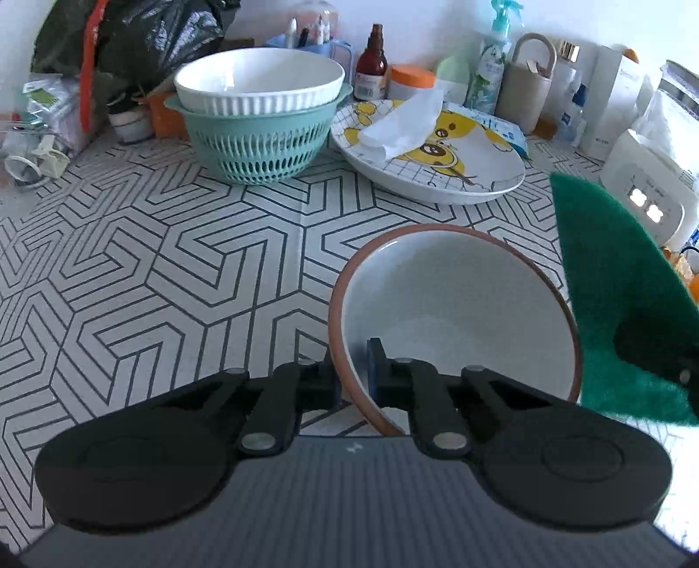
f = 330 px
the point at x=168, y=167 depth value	30 cm
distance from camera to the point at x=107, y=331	17 cm
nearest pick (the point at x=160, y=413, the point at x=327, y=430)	the point at x=160, y=413
